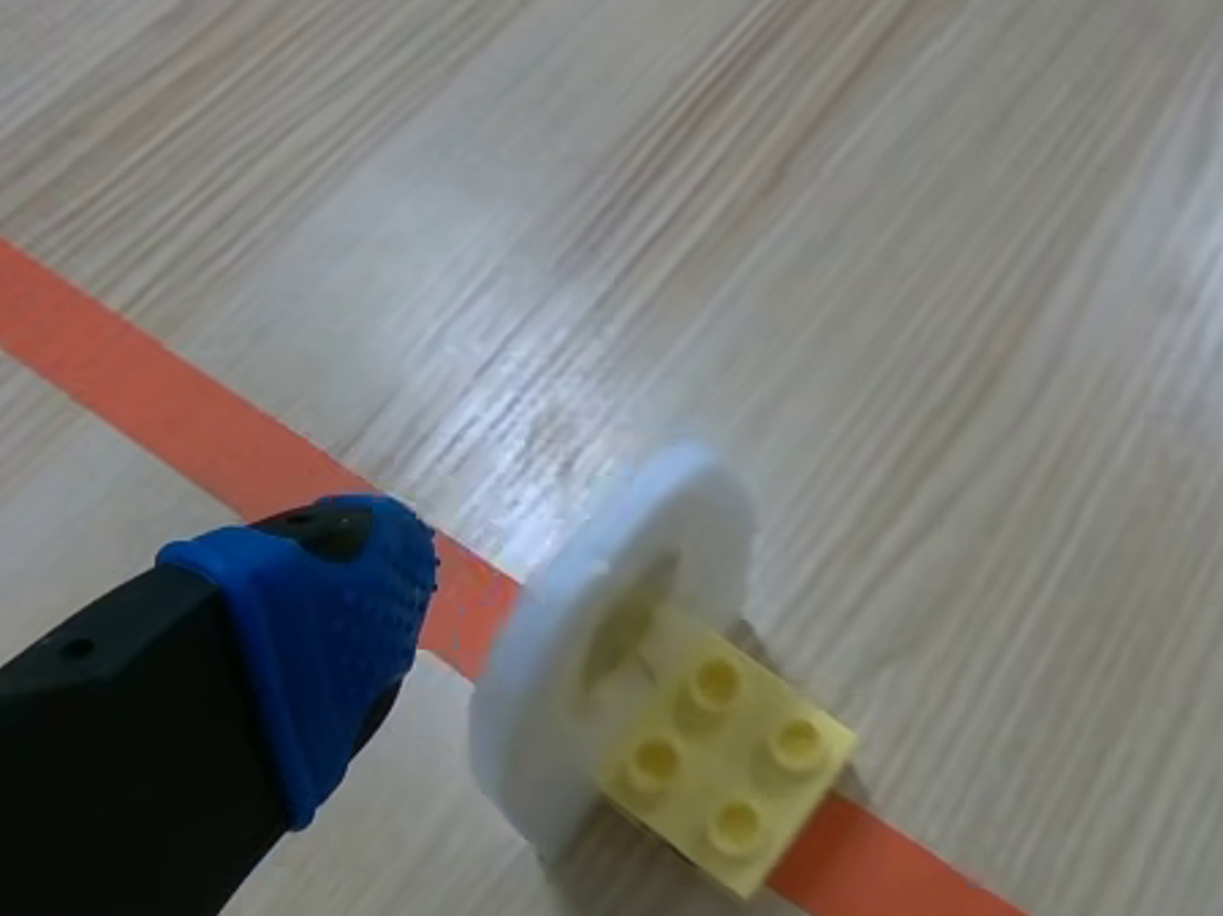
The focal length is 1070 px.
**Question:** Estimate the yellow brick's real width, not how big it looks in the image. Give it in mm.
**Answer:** Probably around 34 mm.

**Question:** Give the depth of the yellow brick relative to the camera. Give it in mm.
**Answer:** Roughly 177 mm from the viewpoint.

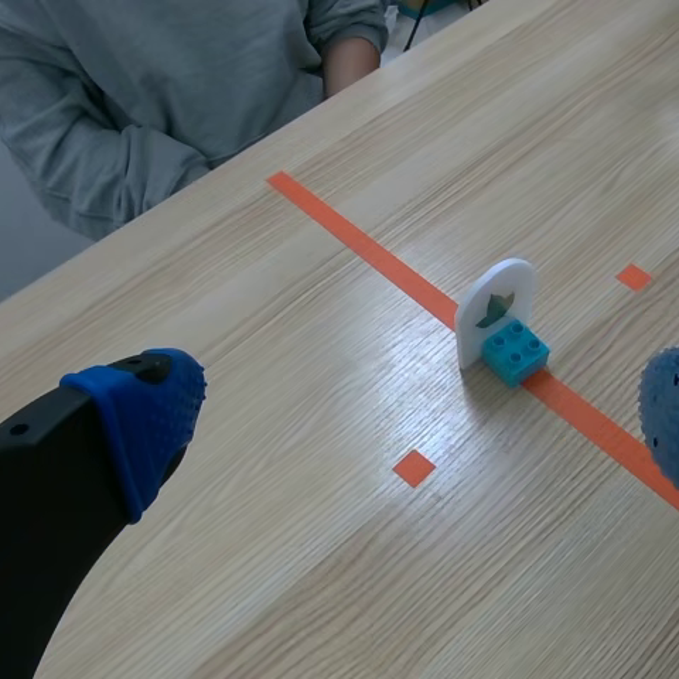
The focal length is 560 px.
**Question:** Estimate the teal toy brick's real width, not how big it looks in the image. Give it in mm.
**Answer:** Probably around 36 mm.

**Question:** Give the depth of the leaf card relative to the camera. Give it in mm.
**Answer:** Roughly 349 mm from the viewpoint.

